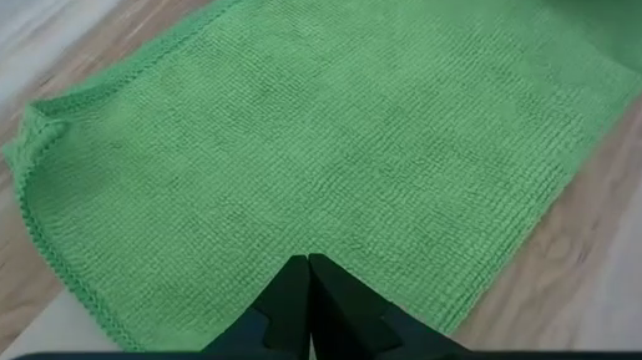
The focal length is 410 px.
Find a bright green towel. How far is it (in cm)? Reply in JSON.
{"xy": [339, 148], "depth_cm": 14.3}
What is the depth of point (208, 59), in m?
0.16
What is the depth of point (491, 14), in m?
0.17
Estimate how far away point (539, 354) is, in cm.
3.5
